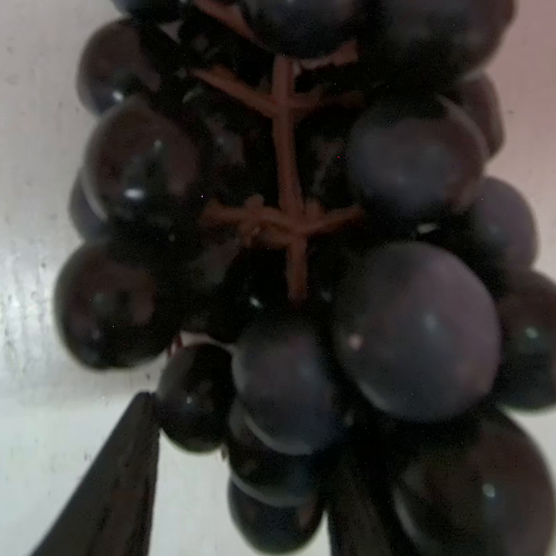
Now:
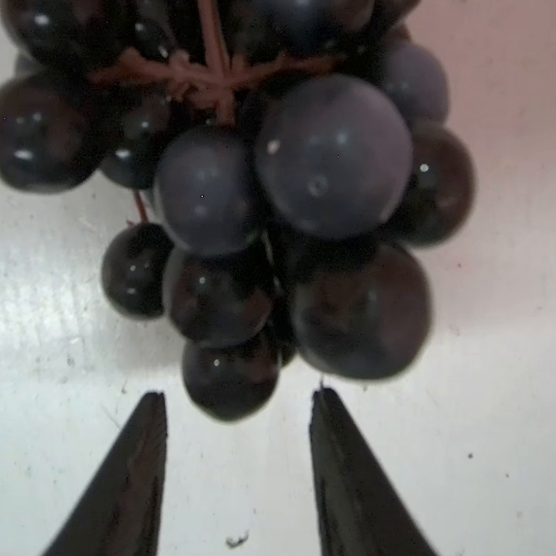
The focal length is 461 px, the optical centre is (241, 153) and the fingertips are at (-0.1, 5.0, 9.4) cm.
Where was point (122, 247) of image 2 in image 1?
[178, 377]
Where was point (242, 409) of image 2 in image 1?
[283, 547]
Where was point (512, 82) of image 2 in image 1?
[549, 191]
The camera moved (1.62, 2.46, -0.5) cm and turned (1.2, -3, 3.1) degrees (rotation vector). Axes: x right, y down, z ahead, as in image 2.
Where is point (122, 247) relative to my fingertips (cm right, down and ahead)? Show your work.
Same point in image 1: (178, 377)
Lens distortion: small
Without the rotation = (178, 377) rotated by (-1.2, 3, -3.1) degrees = (214, 390)
Shift in y = 390 − 247 = 143 px
Pixels from centre = 390 − 153 = 237 px
Depth = (focal length × move down − pixels from centre × move ahead) ÷ shift = (461 × 2.46 − 237 × (-0.5)) ÷ 143 = (1134.06 − (-118.5)) ÷ 143 = 1252.56 ÷ 143 = 8.8 cm
Right of the camera = (x − centre x) × depth ÷ focal length = (122 − 241) × 8.8 ÷ 461 = -2.3 cm
Down from the camera = (y − centre y) × depth ÷ focal length = (247 − 153) × 8.8 ÷ 461 = 1.8 cm
Offset = (right, down, depth) − fingertips = (-2.3, 1.8, 8.8) − (-0.1, 5.0, 9.4) = (-2.2, -3.2, -0.6) cm
Between the fingers? no
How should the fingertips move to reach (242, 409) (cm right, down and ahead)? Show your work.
Same point in image 1: (283, 547)
Lens distortion: small
Without the rotation = (283, 547) rotated by (-1.2, 3, -3.1) degrees = (331, 563)
Shift in y = 563 − 409 = 154 px
Pixels from centre = 563 − 153 = 410 px
Depth = (focal length × move down − pixels from centre × move ahead) ÷ shift = (461 × 2.46 − 410 × (-0.5)) ÷ 154 = (1134.06 − (-205)) ÷ 154 = 1339.06 ÷ 154 = 8.7 cm
Right of the camera ≈ 0.0 cm
Down from the camera ≈ 4.5 cm
Offset = (right, down, depth) − fingertips = (0.0, 4.5, 8.7) − (-0.1, 5.0, 9.4) = (0.1, -0.5, -0.7) cm
Between the fingers? yes
